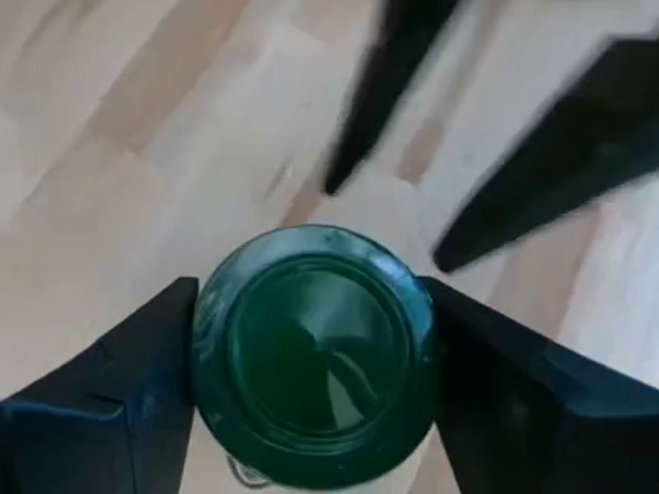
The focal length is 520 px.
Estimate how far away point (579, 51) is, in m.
0.241
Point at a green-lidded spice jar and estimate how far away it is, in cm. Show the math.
Pixel: (316, 366)
Endpoints: (192, 357), (434, 357)
Span in pixels = 434 - 192 = 242 px
Actual span ≈ 4.0 cm
Depth = focal length * actual span / span in pixels = 520 * 4.0 / 242 = 8.6 cm
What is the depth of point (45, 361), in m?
0.184
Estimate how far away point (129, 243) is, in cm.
19.9
